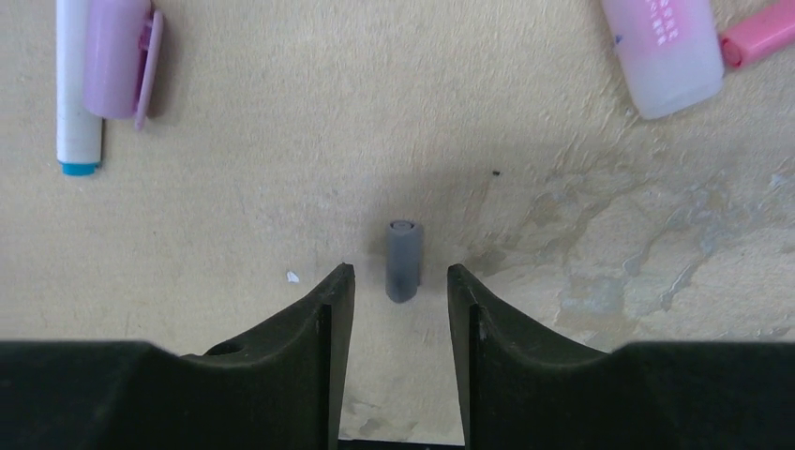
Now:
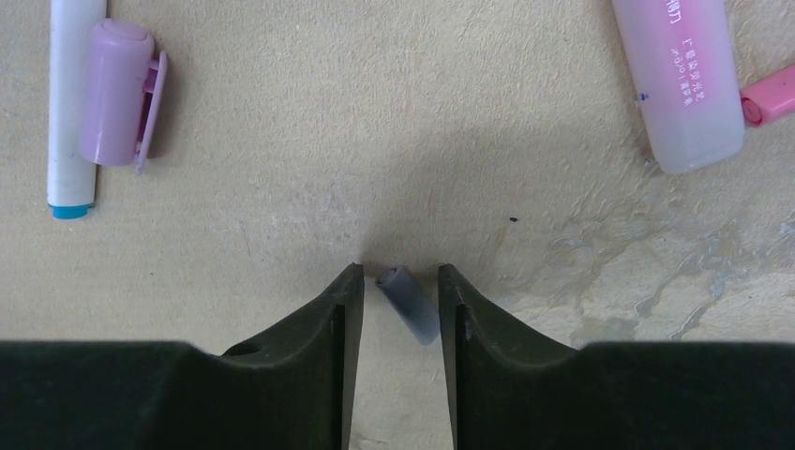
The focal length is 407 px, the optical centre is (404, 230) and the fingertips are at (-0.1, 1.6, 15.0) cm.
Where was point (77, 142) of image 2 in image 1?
[82, 100]
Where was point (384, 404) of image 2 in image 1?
[377, 367]
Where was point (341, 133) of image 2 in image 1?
[327, 89]
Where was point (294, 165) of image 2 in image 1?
[283, 122]
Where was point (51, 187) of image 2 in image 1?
[60, 144]
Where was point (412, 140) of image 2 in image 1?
[395, 93]
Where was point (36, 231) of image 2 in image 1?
[49, 191]
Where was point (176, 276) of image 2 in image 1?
[177, 234]
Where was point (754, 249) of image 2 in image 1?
[744, 203]
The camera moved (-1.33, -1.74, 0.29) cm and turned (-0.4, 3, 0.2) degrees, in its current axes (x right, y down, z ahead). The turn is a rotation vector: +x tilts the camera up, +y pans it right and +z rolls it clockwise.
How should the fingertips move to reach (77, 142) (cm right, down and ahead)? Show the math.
Match in image 1: (82, 100)
Lens distortion: small
Without the rotation = (82, 100) rotated by (0.4, -3, -0.2) degrees = (45, 92)
Parallax in y = 92 - 142 = -50 px
Pixels from centre = 92 - 230 = -138 px
Depth = (focal length * move down - pixels from centre * move ahead) / parallax = (407 * (-1.74) - (-138) * 0.29) / (-50) = (-708.18 - (-40.02)) / (-50) = -668.16 / (-50) = 13.4 cm
Right of the camera ≈ -11.0 cm
Down from the camera ≈ -2.9 cm
From the fingertips = (right, down, depth) - fingertips = (-11.0, -2.9, 13.4) - (-0.1, 1.6, 15.0) = (-10.9, -4.5, -1.6) cm
If I closed now, would that point be between the fingertips? no
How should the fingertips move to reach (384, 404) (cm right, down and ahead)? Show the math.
Match in image 1: (377, 367)
Lens distortion: small
Without the rotation = (377, 367) rotated by (0.4, -3, -0.2) degrees = (356, 365)
Parallax in y = 365 - 404 = -39 px
Pixels from centre = 365 - 230 = 135 px
Depth = (focal length * move down - pixels from centre * move ahead) / parallax = (407 * (-1.74) - 135 * 0.29) / (-39) = (-708.18 - 39.15) / (-39) = -747.33 / (-39) = 19.2 cm
Right of the camera = (x - centre x) * depth / focal length = (384 - 404) * 19.2 / 407 = -0.9 cm
Down from the camera = (y - centre y) * depth / focal length = (404 - 230) * 19.2 / 407 = 8.2 cm
From the fingertips = (right, down, depth) - fingertips = (-0.9, 8.2, 19.2) - (-0.1, 1.6, 15.0) = (-0.8, 6.6, 4.2) cm
If I closed now, would that point be between the fingertips? no
